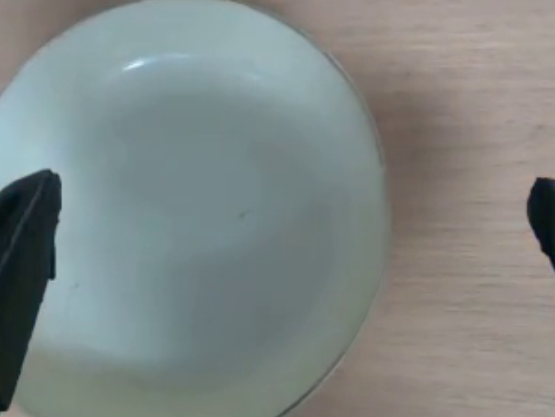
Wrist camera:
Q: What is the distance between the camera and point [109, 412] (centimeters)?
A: 18.3cm
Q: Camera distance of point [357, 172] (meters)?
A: 0.184m
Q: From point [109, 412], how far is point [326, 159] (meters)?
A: 0.101m
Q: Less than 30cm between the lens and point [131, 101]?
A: yes
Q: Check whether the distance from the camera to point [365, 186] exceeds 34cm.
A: no
